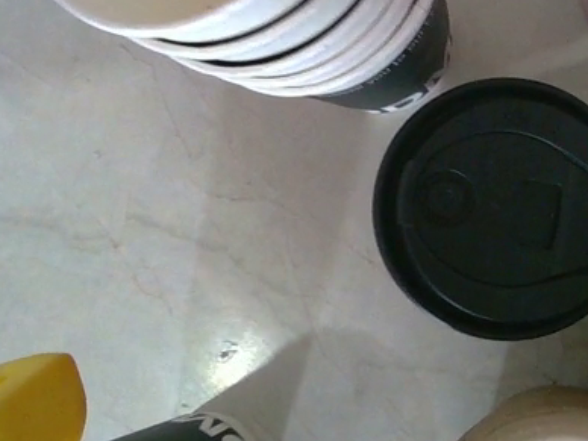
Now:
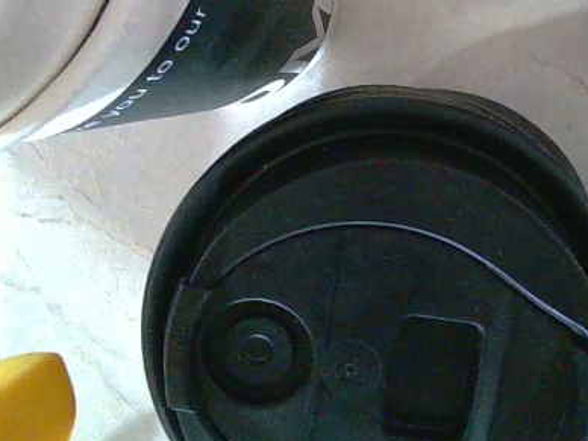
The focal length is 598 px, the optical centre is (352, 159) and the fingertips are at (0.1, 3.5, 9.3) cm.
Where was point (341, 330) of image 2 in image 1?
[490, 186]
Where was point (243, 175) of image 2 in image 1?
[430, 117]
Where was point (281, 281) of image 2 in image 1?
[458, 160]
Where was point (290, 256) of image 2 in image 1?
[463, 148]
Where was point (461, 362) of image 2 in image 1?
[550, 208]
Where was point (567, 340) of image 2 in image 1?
out of view
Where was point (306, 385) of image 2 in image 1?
[472, 216]
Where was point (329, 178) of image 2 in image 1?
[482, 110]
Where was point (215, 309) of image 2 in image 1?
[427, 174]
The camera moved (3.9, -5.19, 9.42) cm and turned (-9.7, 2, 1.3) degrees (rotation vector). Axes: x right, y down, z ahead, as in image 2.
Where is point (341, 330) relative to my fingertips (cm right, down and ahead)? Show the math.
Match in image 1: (490, 186)
Lens distortion: small
With the camera's turn undone = (490, 186) rotated by (9.7, -2, -1.3) degrees = (468, 82)
Parallax in y = 82 - 330 = -248 px
Pixels from centre = 82 - 159 = -77 px
Depth = (focal length × move down - pixels from centre × move ahead) / parallax = (598 × (-5.19) - (-77) × 9.42) / (-248) = (-3103.62 - (-725.34)) / (-248) = -2378.28 / (-248) = 9.6 cm
Right of the camera = (x - centre x) × depth / focal length = (341 - 352) × 9.6 / 598 = -0.2 cm
Down from the camera = (y - centre y) × depth / focal length = (330 - 159) × 9.6 / 598 = 2.7 cm
Offset = (right, down, depth) - fingertips = (-0.2, 2.7, 9.6) - (0.1, 3.5, 9.3) = (-0.3, -0.8, 0.3) cm
Between the fingers? maybe
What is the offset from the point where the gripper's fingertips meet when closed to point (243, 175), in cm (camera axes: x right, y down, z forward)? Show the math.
Match in image 1: (430, 117)
Lens distortion: small
With the camera's turn undone = (430, 117) rotated by (9.7, -2, -1.3) degrees = (408, 12)
Parallax in x = 408 - 243 = 165 px
Pixels from centre = 408 - 352 = 56 px
Depth = (focal length × move right - pixels from centre × move ahead) / parallax = (598 × 3.9 - 56 × 9.42) / 165 = (2332.2 - 527.52) / 165 = 1804.68 / 165 = 10.9 cm
Right of the camera = (x - centre x) × depth / focal length = (243 - 352) × 10.9 / 598 = -2.0 cm
Down from the camera = (y - centre y) × depth / focal length = (175 - 159) × 10.9 / 598 = 0.3 cm
Offset = (right, down, depth) - fingertips = (-2.0, 0.3, 10.9) - (0.1, 3.5, 9.3) = (-2.1, -3.2, 1.6) cm
Between the fingers? no
